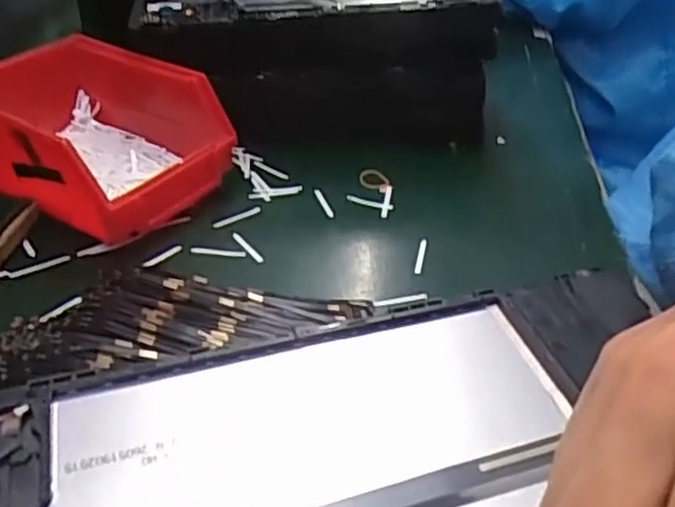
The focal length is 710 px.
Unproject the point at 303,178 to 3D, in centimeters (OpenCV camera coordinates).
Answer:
(-2.3, -5.0, 47.1)

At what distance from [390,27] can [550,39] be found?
0.303m

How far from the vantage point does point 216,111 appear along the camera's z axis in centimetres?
45.1

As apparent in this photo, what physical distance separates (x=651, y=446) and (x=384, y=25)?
1.307 feet

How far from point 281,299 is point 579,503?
259 millimetres

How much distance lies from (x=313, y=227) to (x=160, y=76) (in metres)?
0.140

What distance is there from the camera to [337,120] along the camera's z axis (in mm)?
501

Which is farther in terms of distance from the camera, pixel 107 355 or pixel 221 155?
pixel 221 155

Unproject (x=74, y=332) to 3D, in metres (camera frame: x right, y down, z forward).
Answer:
(-0.127, 0.038, 0.350)

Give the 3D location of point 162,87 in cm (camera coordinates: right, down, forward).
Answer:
(-11.4, -10.8, 46.0)

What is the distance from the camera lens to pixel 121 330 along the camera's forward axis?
13.89 inches

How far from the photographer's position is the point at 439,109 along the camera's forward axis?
0.506m

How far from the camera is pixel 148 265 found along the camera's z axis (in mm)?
403

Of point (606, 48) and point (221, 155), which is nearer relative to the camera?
point (221, 155)

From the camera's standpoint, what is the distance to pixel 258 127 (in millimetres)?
489

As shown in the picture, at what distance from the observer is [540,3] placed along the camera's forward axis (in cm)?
68.3

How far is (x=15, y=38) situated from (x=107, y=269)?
3.745ft

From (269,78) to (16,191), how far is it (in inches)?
6.98

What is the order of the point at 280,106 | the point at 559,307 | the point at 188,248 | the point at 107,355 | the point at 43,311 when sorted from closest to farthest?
the point at 559,307 < the point at 107,355 < the point at 43,311 < the point at 188,248 < the point at 280,106

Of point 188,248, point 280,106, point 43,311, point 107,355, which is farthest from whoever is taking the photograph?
point 280,106

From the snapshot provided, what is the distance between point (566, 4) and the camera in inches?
27.12

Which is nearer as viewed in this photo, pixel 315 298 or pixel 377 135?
pixel 315 298

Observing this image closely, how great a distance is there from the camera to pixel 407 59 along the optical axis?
490 mm
